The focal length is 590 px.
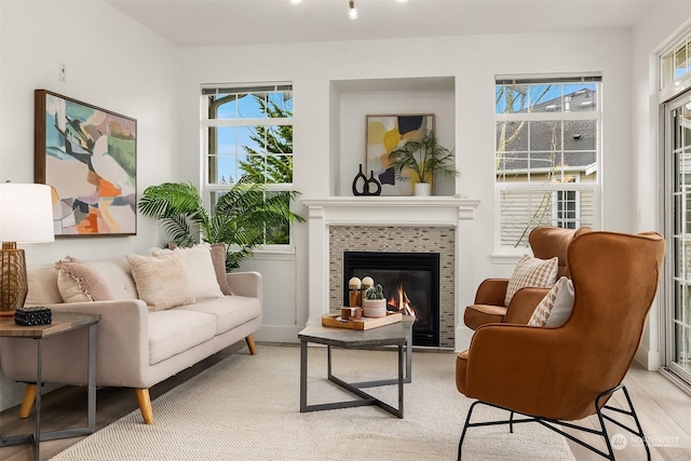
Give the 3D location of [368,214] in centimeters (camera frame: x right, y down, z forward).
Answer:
(20, -14, 518)

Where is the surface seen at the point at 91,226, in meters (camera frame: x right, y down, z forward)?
(-1.77, -0.03, 4.08)

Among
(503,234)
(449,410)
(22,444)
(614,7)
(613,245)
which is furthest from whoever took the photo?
(503,234)

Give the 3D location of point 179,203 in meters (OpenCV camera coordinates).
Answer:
(-1.37, -0.22, 4.86)

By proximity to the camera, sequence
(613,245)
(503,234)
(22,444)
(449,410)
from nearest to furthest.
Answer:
(613,245), (22,444), (449,410), (503,234)

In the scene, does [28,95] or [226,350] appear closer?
[28,95]

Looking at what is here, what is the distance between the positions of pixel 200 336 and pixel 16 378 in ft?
3.32

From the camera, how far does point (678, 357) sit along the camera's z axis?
13.7 feet

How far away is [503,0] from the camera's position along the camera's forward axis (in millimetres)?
4305

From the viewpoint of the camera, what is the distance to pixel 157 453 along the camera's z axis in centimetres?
272

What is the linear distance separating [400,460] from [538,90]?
3651 millimetres

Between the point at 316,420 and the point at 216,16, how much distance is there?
3232 mm

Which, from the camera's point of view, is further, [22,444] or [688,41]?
[688,41]

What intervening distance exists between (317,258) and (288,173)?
2.83 feet

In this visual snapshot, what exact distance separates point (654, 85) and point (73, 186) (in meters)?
4.18

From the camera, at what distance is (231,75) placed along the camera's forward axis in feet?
17.8

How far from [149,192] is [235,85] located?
1376mm

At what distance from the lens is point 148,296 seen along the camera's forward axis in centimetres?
382

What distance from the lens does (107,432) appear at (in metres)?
2.98

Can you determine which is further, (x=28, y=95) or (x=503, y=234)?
(x=503, y=234)

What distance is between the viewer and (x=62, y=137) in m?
3.80

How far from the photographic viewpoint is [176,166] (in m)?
5.47

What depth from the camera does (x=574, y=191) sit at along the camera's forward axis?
505 cm
